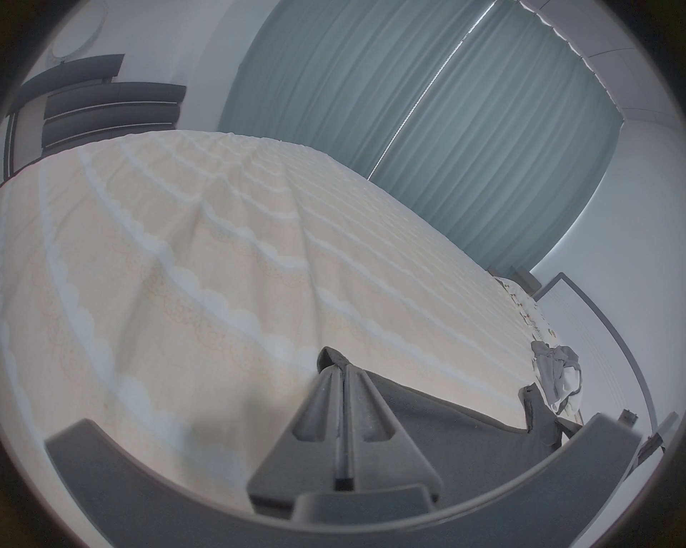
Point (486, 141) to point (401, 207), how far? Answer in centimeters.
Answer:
Straight line: 94.1 cm.
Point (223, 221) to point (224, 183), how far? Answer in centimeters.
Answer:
Straight line: 10.0 cm.
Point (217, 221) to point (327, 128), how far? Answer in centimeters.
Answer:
Straight line: 150.3 cm.
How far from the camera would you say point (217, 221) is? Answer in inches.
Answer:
Point (217, 221) sits about 6.6 in away.
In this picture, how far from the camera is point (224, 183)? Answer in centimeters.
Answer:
Maybe 22.1 cm.
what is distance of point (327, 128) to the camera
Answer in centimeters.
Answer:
Point (327, 128) sits about 120.7 cm away.
